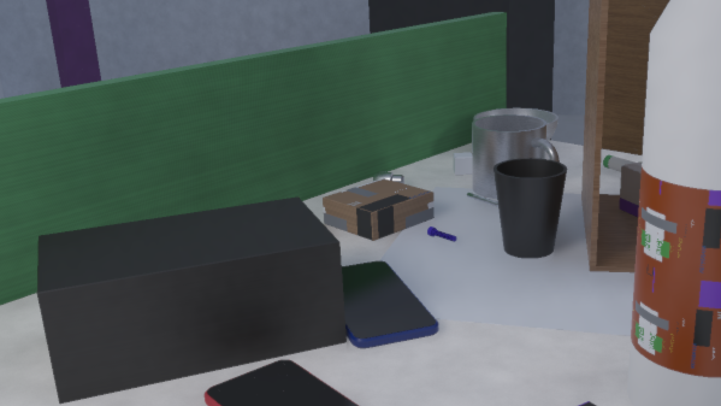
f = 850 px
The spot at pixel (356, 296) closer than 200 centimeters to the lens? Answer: yes
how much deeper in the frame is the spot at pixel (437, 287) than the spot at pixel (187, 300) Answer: roughly 13.5 centimeters
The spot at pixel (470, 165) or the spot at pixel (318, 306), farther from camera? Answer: the spot at pixel (470, 165)
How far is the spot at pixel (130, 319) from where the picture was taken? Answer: roughly 58.0 centimeters
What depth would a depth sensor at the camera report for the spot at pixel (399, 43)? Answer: roughly 103.4 centimeters
